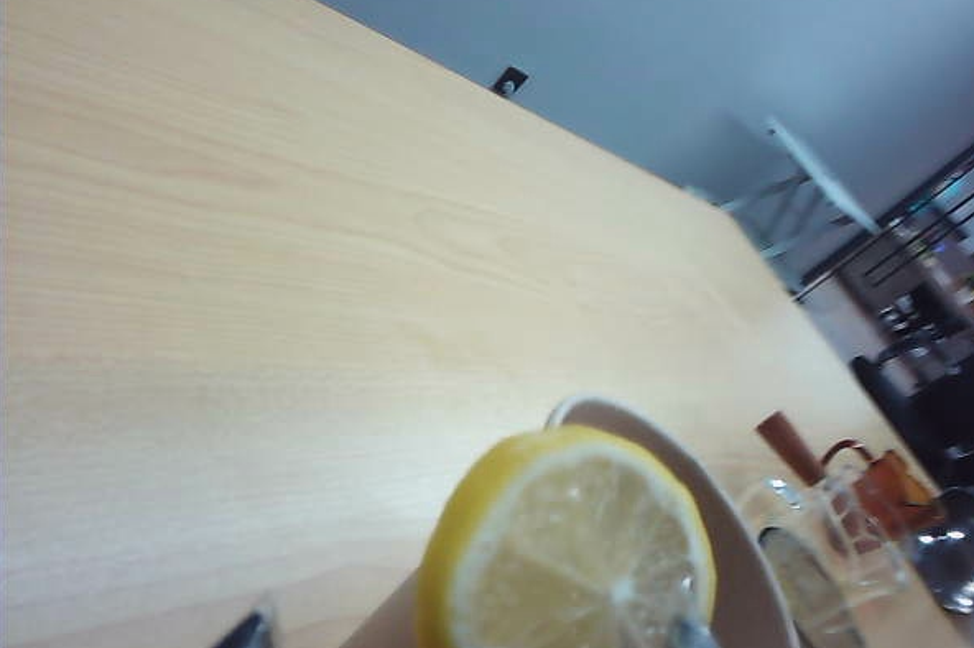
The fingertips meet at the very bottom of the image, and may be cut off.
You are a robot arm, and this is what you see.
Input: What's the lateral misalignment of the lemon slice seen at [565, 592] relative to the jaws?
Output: Right by 0.5 in
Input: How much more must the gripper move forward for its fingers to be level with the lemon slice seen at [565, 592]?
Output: 0.6 in
